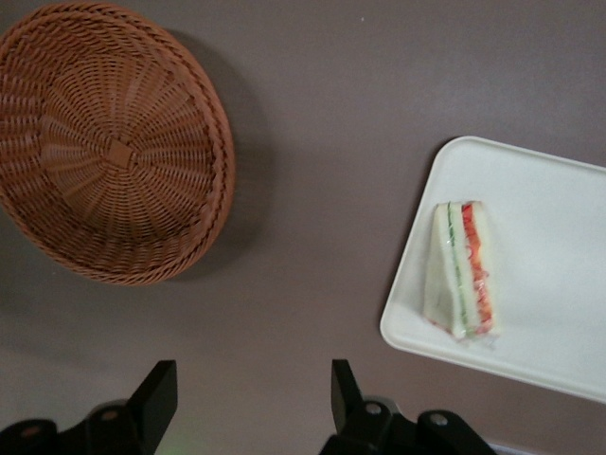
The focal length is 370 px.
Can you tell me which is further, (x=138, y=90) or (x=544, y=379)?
(x=544, y=379)

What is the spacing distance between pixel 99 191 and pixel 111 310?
0.17 metres

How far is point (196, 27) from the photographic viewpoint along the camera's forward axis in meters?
0.39

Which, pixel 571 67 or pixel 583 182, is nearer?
pixel 571 67

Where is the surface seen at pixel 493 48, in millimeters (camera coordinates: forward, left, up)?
(364, -188, 183)

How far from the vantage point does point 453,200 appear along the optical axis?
410mm

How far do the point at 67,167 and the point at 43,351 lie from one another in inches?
11.86

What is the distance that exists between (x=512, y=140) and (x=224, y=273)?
36.7cm

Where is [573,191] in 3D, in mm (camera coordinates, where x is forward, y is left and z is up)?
(393, -288, 44)

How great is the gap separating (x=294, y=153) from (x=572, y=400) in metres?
0.47

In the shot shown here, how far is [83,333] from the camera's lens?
53.0cm

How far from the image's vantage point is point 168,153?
41.8 cm

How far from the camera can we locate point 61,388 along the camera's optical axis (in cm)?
56.8

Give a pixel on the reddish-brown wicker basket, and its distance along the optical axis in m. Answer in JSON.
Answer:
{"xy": [110, 142], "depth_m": 0.420}

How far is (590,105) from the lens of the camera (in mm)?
369

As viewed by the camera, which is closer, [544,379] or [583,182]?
[583,182]

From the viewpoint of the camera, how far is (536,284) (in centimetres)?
42.8

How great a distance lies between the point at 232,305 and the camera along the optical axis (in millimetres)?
486
